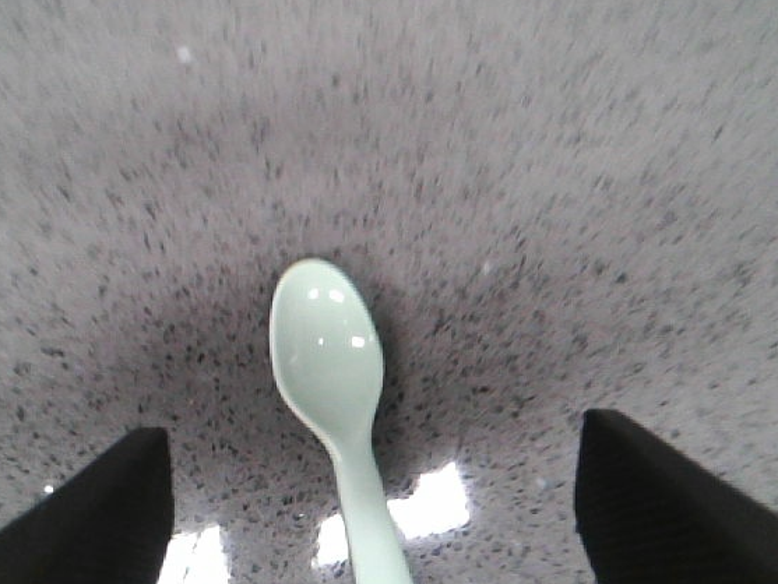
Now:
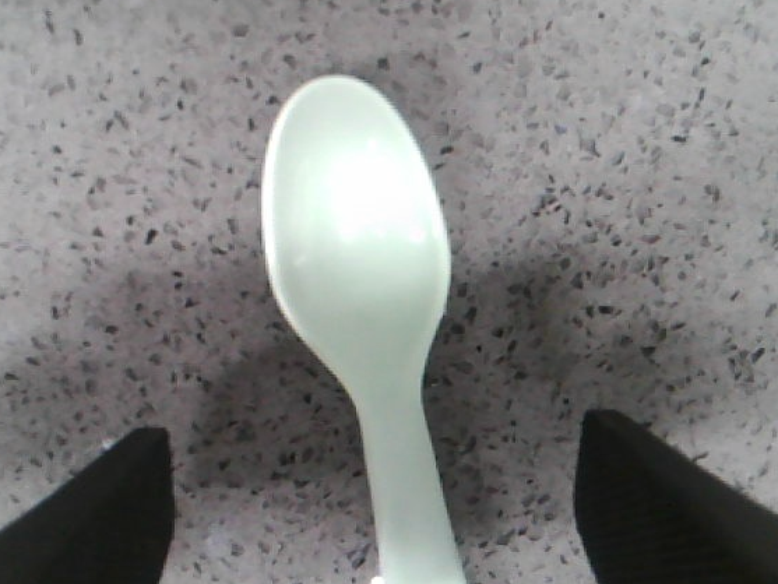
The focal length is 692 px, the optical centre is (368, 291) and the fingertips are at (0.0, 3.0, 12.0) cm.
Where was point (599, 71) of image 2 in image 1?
[462, 250]
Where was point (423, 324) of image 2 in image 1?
[370, 401]
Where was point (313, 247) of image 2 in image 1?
[300, 352]
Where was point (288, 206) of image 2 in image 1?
[285, 329]
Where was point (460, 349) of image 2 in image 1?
[394, 420]
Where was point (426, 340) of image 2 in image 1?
[372, 412]
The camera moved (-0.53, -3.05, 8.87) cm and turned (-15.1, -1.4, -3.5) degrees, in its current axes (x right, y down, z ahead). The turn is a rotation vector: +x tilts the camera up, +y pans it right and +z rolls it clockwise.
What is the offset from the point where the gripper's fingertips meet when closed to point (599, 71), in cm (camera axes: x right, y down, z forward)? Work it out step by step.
Match in image 1: (462, 250)
Lens distortion: small
Corrected for the turn = (462, 250) rotated by (15.1, 1.4, 3.5) degrees = (493, 66)
Parallax in x = 493 - 599 = -106 px
Pixels from centre = 493 - 368 = 125 px
Depth = (focal length * move right - pixels from centre * move ahead) / parallax = (692 * (-0.53) - 125 * 8.87) / (-106) = (-366.76 - 1108.75) / (-106) = -1475.51 / (-106) = 13.9 cm
Right of the camera = (x - centre x) * depth / focal length = (599 - 368) * 13.9 / 692 = 4.6 cm
Down from the camera = (y - centre y) * depth / focal length = (71 - 291) * 13.9 / 692 = -4.4 cm
From the fingertips = (right, down, depth) - fingertips = (4.6, -4.4, 13.9) - (0.0, 3.0, 12.0) = (4.6, -7.4, 1.9) cm
Between the fingers? no
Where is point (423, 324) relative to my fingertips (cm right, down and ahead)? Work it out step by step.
Match in image 1: (370, 401)
Lens distortion: small
Corrected for the turn = (370, 401) rotated by (15.1, 1.4, 3.5) degrees = (386, 218)
Parallax in y = 218 - 324 = -106 px
Pixels from centre = 218 - 291 = -73 px
Depth = (focal length * move down - pixels from centre * move ahead) / parallax = (692 * (-3.05) - (-73) * 8.87) / (-106) = (-2110.6 - (-647.51)) / (-106) = -1463.09 / (-106) = 13.8 cm
Right of the camera = (x - centre x) * depth / focal length = (423 - 368) * 13.8 / 692 = 1.1 cm
Down from the camera = (y - centre y) * depth / focal length = (324 - 291) * 13.8 / 692 = 0.7 cm
From the fingertips = (right, down, depth) - fingertips = (1.1, 0.7, 13.8) - (0.0, 3.0, 12.0) = (1.1, -2.3, 1.8) cm
Between the fingers? no
